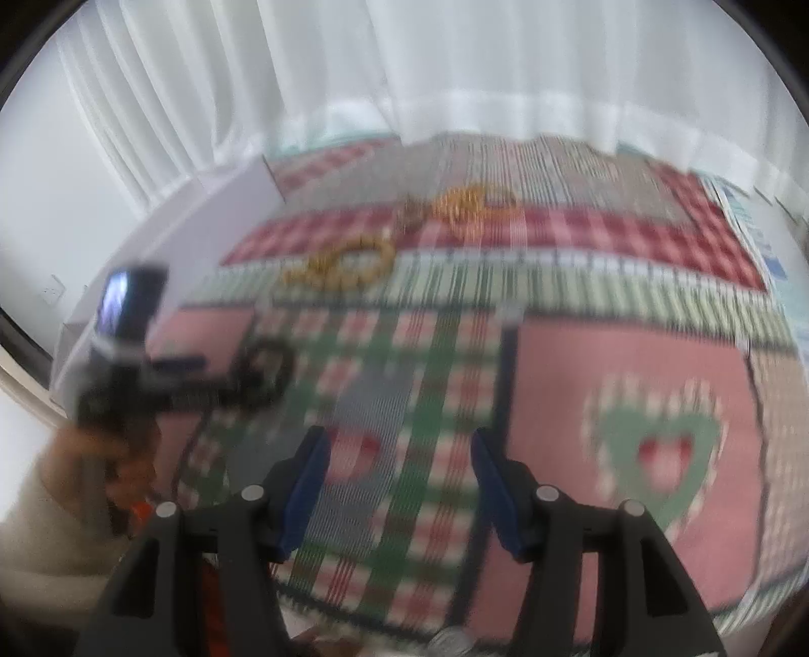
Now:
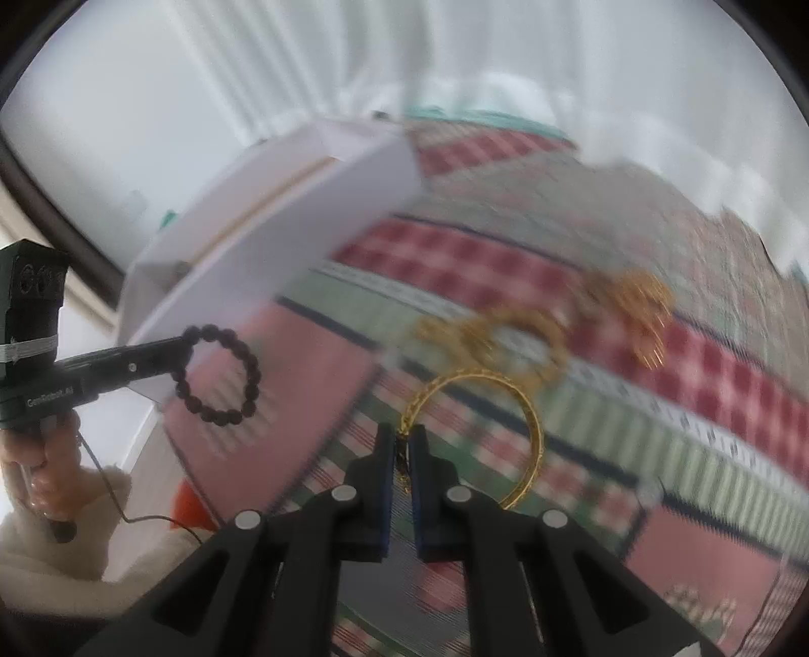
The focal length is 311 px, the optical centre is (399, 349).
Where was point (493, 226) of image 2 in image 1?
[334, 204]
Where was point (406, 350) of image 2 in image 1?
[275, 296]
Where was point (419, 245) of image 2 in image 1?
[281, 233]
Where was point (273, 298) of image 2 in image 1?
[177, 309]
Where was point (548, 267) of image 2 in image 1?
[377, 210]
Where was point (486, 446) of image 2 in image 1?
[343, 328]
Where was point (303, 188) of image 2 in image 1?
[189, 211]
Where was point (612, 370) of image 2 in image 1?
[438, 248]
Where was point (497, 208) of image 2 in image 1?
[337, 193]
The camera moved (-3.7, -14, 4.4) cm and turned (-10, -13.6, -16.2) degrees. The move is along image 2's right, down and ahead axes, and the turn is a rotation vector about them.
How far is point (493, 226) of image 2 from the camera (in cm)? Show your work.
In image 1: (334, 204)
Lens distortion: too large to triangulate
Depth: about 31.7 cm
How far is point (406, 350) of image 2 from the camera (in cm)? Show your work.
In image 1: (275, 296)
Lens distortion: too large to triangulate
Depth: about 27.5 cm
